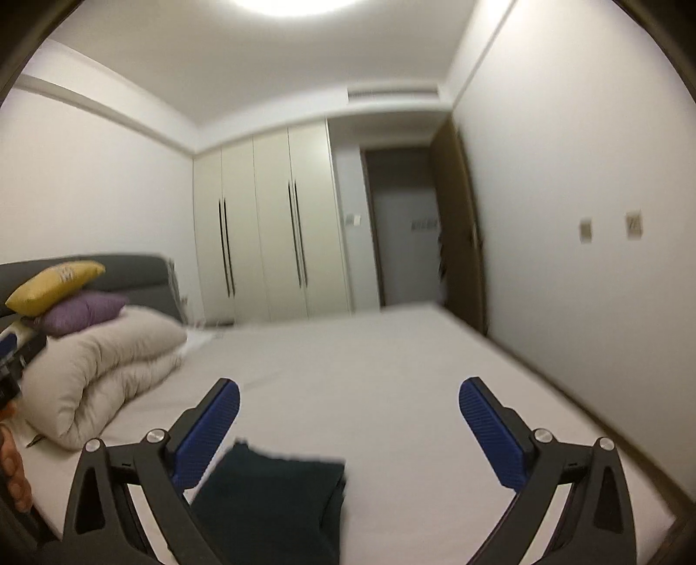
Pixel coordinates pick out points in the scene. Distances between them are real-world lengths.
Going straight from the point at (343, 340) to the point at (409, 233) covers 9.9 ft.
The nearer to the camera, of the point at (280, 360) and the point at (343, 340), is the point at (280, 360).
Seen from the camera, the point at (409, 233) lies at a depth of 12.6 ft.
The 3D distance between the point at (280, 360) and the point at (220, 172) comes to 7.7 ft.
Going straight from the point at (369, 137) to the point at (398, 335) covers 8.9 ft.
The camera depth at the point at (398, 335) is 3.8 ft.
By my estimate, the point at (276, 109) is 7.4 ft from the camera.
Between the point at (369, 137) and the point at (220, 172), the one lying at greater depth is the point at (369, 137).
